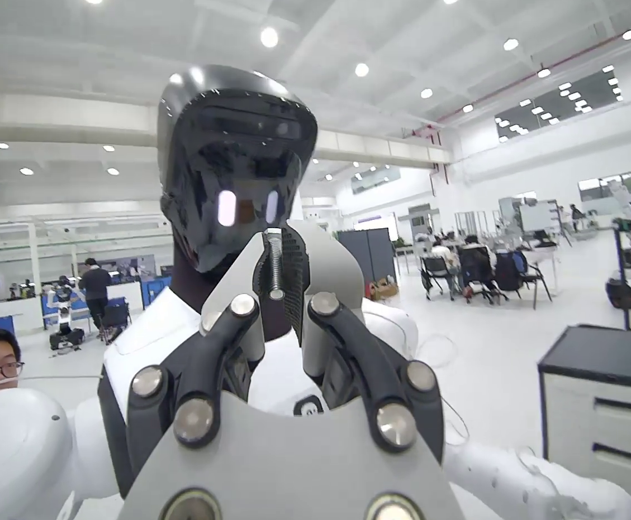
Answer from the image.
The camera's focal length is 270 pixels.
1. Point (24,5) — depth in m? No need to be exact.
2.2m.
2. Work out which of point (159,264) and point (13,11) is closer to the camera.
Point (13,11).
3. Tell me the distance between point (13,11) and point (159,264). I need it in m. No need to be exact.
4.9m.
